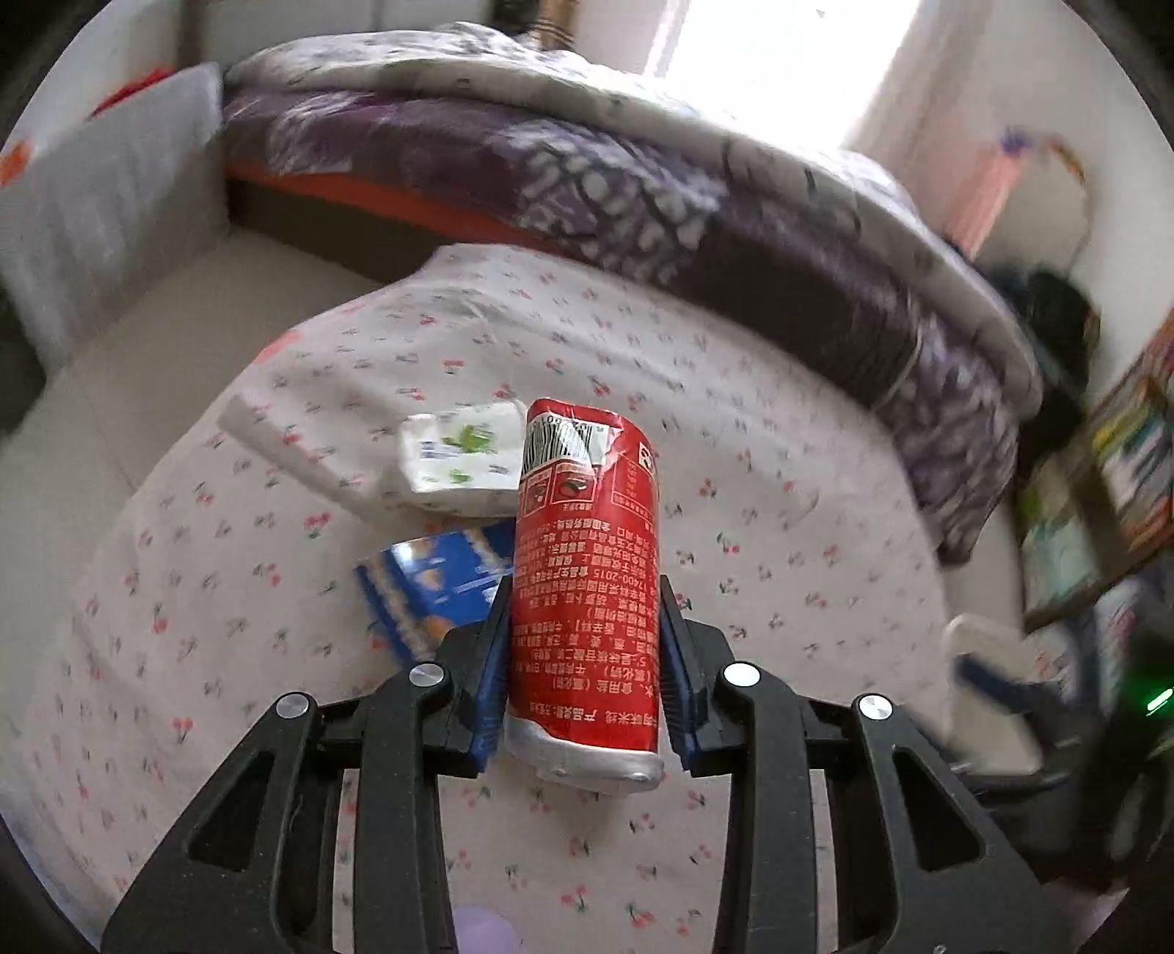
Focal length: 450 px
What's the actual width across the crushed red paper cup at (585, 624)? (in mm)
The physical width of the crushed red paper cup at (585, 624) comes out to 32 mm.
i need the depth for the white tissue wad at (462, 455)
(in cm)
The white tissue wad at (462, 455) is at a depth of 25 cm.
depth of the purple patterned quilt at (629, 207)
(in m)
The purple patterned quilt at (629, 207) lies at roughly 0.44 m from the camera.
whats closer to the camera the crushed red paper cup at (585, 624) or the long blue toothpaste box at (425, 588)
Between the crushed red paper cup at (585, 624) and the long blue toothpaste box at (425, 588), the one closer to the camera is the crushed red paper cup.
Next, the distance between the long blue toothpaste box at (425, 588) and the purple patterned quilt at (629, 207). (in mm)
distance from the long blue toothpaste box at (425, 588) to the purple patterned quilt at (629, 207) is roughly 453 mm
